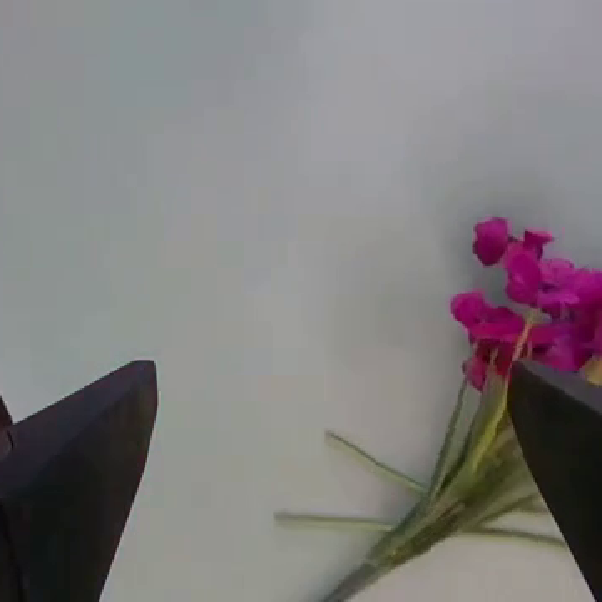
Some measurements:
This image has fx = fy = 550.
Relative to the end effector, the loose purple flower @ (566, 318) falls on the right.
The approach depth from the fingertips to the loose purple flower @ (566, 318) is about 12 centimetres.
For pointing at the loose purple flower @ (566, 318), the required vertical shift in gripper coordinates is down.
